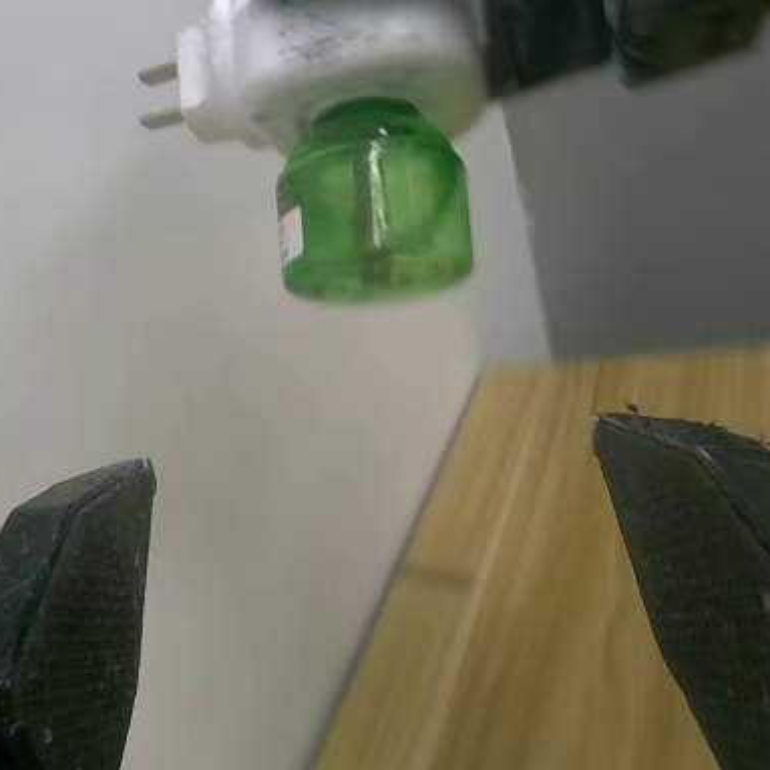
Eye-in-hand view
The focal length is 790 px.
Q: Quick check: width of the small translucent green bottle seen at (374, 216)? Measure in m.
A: 0.04
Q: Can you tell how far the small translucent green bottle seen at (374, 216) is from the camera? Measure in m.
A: 0.15
